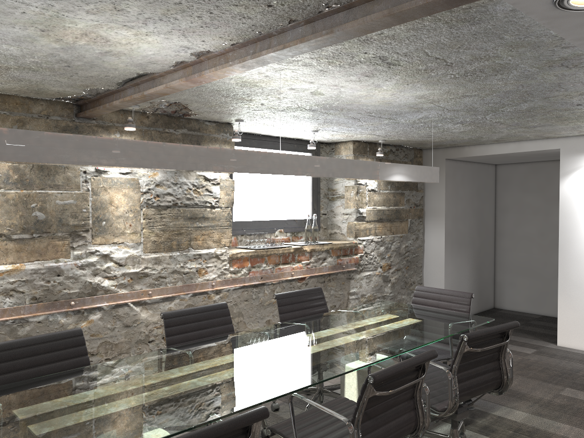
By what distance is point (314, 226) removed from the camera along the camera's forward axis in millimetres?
5049

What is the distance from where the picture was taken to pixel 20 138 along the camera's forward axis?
1744 mm

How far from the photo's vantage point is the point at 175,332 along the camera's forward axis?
299 centimetres

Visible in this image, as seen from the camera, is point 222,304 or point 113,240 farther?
point 113,240

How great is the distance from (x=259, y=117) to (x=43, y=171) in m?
1.58

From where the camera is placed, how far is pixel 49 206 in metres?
3.25

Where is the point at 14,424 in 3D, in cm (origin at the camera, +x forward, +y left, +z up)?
(177, 97, -72)

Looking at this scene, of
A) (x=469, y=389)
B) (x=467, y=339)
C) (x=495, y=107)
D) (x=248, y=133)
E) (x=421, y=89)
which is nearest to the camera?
(x=467, y=339)

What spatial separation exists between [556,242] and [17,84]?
6.24m

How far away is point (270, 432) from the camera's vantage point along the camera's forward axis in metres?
2.28

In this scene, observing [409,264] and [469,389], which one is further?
[409,264]

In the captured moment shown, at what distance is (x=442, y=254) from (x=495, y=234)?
138 cm

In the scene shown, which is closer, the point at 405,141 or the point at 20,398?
the point at 20,398

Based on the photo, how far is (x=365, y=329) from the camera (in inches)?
122

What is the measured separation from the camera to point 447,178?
20.2 feet

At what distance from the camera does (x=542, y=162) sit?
6603mm

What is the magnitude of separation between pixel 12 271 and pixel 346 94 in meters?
2.33

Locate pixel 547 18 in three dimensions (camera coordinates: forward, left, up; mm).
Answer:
(1453, -733, 576)

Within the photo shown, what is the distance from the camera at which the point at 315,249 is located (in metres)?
4.95

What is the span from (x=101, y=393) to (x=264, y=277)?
249 centimetres

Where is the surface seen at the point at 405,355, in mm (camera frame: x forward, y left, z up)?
(3394, -760, -913)

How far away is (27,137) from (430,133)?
12.7 ft

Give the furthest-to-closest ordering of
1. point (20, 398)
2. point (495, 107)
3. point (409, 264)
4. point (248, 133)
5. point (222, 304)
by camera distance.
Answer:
point (409, 264) > point (248, 133) > point (495, 107) > point (222, 304) > point (20, 398)
